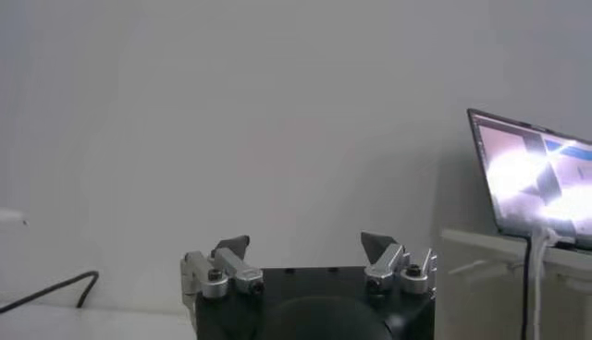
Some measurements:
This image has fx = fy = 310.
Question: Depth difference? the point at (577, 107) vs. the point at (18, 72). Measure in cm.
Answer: Approx. 26.2 centimeters

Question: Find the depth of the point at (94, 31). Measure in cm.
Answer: Approx. 53.3 centimeters

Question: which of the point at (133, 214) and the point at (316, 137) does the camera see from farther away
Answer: The point at (316, 137)

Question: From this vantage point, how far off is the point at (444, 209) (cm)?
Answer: Approx. 67.2 centimeters

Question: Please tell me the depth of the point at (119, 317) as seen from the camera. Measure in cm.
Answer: Approx. 48.3 centimeters

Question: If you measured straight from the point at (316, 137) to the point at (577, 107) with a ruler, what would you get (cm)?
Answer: Approx. 70.1 centimeters

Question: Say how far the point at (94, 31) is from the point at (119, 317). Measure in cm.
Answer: Approx. 48.9 centimeters

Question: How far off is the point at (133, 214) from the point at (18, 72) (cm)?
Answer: Approx. 30.5 centimeters

